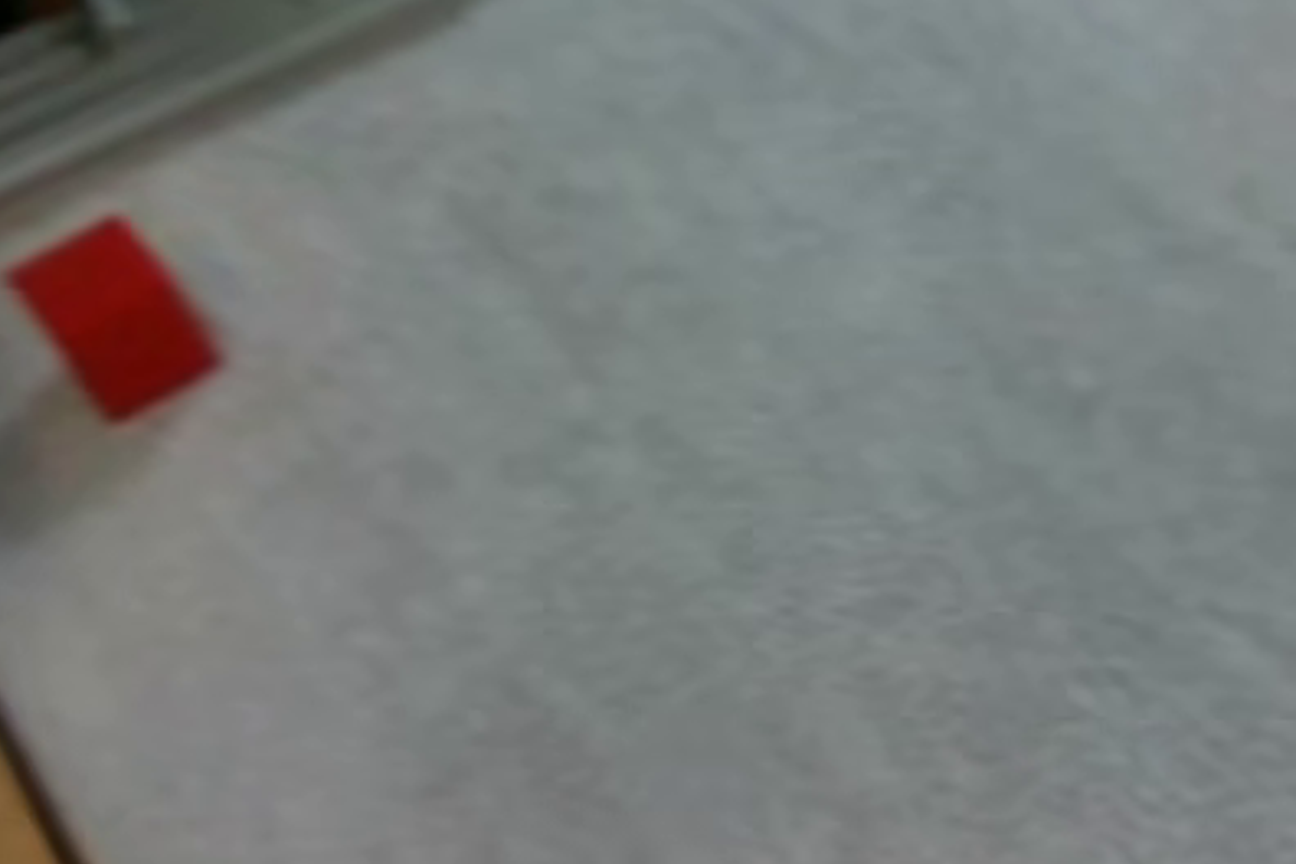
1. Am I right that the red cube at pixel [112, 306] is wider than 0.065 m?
nope
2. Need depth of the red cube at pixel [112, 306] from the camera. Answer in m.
0.593 m
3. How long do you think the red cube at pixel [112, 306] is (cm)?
5.3 cm
